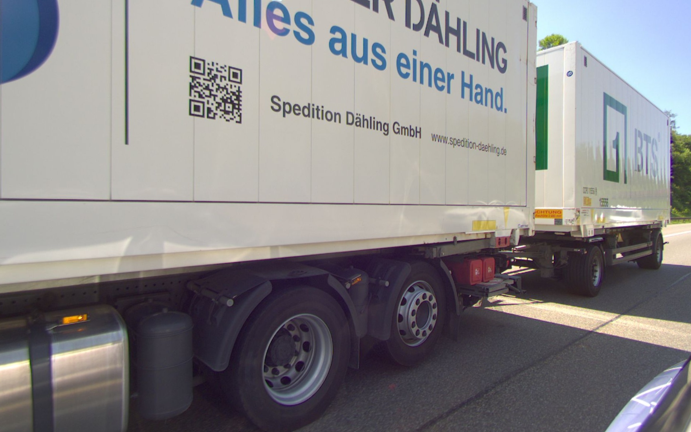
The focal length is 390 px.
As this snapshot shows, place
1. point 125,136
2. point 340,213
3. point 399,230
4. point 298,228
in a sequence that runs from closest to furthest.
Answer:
1. point 125,136
2. point 298,228
3. point 340,213
4. point 399,230

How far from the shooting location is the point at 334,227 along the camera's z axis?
2.83 m

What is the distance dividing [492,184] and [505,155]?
42 centimetres

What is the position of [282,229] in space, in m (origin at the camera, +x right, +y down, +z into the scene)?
(-0.41, 0.09, 2.54)

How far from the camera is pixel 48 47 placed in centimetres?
166

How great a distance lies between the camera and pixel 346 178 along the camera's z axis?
2876 millimetres

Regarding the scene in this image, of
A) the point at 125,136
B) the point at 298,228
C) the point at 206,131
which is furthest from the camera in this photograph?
the point at 298,228

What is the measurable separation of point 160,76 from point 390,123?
1.76 metres

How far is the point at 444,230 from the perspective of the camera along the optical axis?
148 inches

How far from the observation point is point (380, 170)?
3117 millimetres

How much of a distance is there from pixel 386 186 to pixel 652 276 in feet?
28.4

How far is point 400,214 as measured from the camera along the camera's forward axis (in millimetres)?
3306

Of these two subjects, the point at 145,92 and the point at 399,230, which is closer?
the point at 145,92

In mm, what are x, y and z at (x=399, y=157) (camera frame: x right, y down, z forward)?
(452, -475, 3287)

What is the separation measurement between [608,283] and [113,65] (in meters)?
9.06

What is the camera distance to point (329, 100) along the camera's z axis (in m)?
2.75

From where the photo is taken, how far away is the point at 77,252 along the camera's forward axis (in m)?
1.76

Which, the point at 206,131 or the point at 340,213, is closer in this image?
the point at 206,131

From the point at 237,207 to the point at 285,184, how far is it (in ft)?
1.16

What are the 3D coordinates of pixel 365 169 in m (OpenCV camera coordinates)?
(0.15, -0.34, 2.99)

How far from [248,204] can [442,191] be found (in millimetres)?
2034

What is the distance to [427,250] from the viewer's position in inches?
169

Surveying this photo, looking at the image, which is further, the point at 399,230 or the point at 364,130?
the point at 399,230
